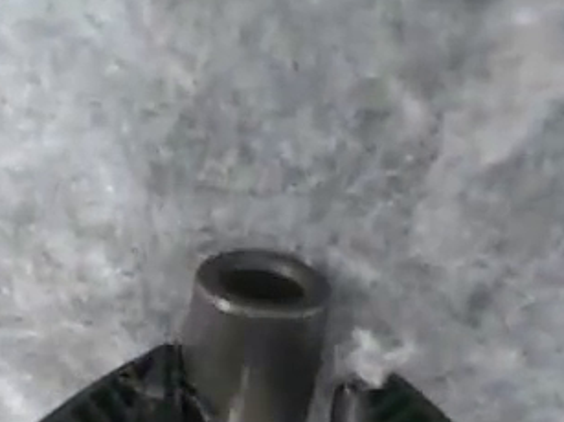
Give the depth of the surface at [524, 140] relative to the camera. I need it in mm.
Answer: 109
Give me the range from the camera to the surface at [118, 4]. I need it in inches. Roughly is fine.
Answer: 4
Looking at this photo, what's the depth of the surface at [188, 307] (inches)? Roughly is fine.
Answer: 5
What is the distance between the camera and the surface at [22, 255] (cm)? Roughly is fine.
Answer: 12
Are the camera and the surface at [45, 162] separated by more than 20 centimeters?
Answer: No.
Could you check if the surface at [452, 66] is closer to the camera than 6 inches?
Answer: Yes.
